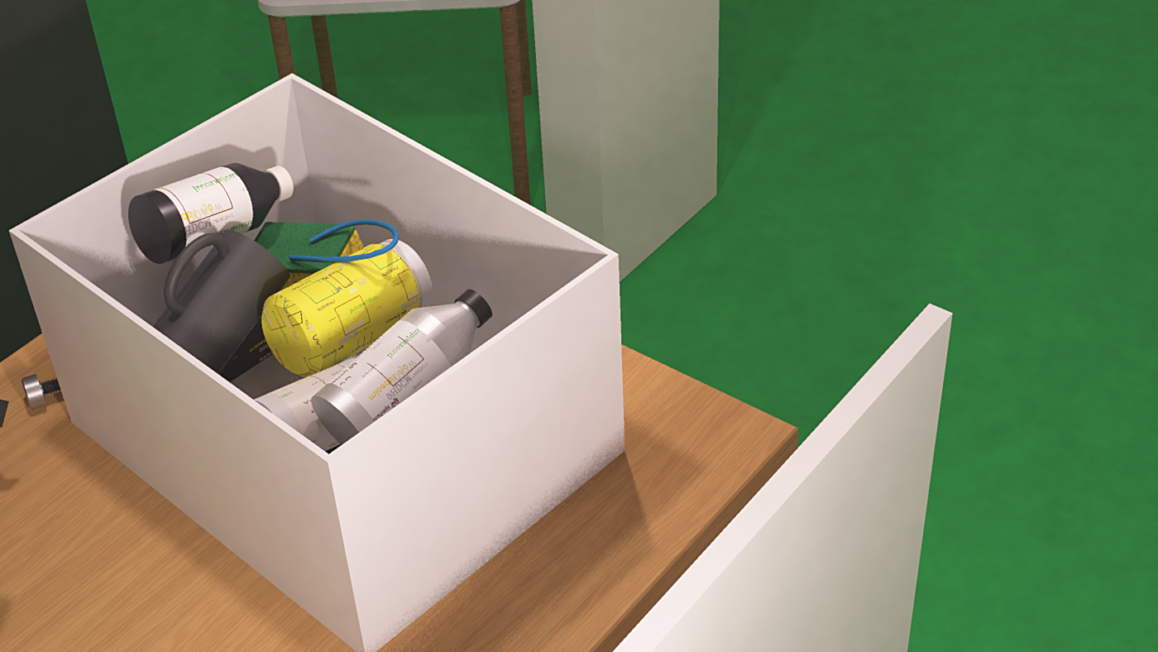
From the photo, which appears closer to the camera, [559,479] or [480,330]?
[559,479]

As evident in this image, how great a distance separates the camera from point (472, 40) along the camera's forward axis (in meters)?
3.579

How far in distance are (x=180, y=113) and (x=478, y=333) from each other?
2.010 meters

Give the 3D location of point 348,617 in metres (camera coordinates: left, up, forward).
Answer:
(0.177, -0.224, 1.343)

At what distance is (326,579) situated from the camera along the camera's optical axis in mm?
1334

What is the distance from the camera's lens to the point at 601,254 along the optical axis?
1.381 metres

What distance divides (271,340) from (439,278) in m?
0.192

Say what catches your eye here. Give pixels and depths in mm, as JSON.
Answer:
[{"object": "mug", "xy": [219, 296], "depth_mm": 1437}]

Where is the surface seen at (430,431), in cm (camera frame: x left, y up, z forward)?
(11.0, -7.8, 129.1)

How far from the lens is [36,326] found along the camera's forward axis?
6.634 feet

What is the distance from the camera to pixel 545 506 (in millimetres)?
1462

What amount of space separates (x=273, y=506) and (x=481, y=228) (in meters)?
0.307

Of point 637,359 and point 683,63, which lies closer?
point 637,359

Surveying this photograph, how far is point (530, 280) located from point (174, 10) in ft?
8.099

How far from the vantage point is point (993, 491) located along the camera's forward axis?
2.594 m

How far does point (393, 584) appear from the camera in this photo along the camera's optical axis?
1.344 m

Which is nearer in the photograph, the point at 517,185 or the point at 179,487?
the point at 179,487

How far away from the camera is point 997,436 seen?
2.677 meters
